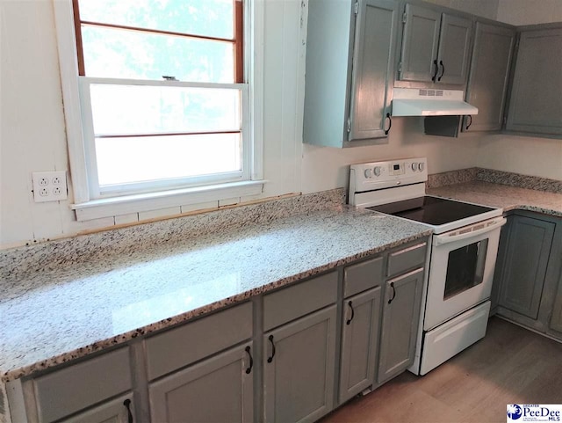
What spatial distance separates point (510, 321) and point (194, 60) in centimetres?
286

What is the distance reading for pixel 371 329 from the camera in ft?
7.00

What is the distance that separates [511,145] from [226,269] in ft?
9.43

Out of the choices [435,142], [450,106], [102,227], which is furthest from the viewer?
[435,142]

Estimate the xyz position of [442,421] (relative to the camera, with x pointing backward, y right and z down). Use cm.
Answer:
(-216, 83, 108)

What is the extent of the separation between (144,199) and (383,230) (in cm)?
120

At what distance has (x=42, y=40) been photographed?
5.01 feet

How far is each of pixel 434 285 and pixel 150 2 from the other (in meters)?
2.01

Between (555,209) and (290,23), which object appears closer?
(290,23)

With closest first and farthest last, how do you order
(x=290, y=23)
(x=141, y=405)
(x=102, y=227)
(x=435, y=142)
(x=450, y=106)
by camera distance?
(x=141, y=405)
(x=102, y=227)
(x=290, y=23)
(x=450, y=106)
(x=435, y=142)

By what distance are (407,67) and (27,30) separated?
5.98 ft

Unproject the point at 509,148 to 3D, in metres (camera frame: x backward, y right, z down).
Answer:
(-3.49, 1.90, -0.52)

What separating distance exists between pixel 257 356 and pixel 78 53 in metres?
1.39

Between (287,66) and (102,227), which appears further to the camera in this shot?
(287,66)

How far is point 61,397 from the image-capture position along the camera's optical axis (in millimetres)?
1188

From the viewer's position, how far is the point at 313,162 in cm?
250

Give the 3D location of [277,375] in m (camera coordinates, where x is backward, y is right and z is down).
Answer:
(-1.77, -0.02, 0.69)

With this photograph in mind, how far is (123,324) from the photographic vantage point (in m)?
1.28

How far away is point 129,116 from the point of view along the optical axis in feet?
6.01

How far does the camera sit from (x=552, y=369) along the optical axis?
260 cm

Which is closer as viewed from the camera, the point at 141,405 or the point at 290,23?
the point at 141,405

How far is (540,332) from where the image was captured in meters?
2.99

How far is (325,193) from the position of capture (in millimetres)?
2592
